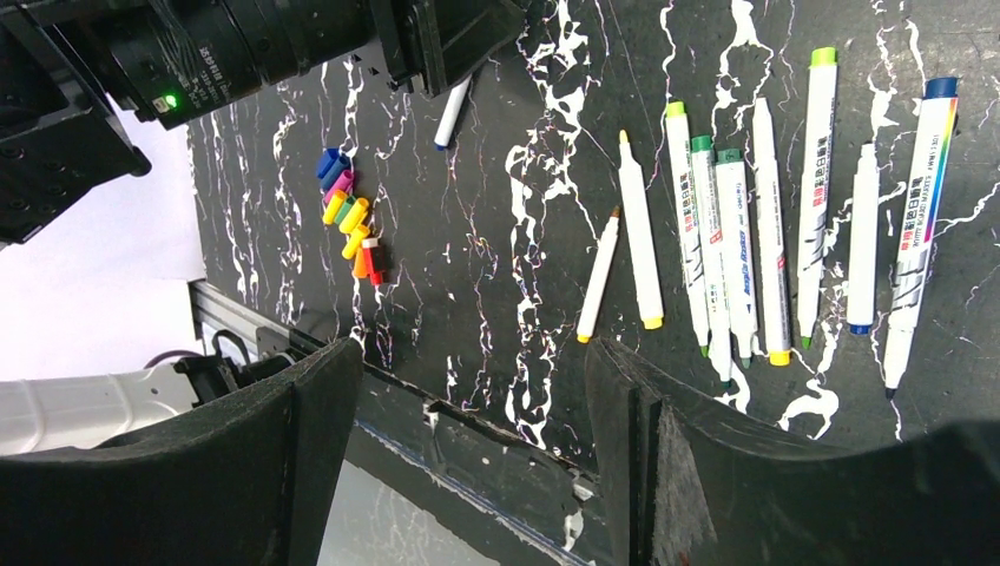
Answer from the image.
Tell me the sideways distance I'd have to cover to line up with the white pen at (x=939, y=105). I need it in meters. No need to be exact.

0.18 meters to the right

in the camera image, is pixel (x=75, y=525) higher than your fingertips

no

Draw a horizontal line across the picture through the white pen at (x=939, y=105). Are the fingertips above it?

no

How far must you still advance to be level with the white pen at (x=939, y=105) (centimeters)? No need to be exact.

9 centimeters

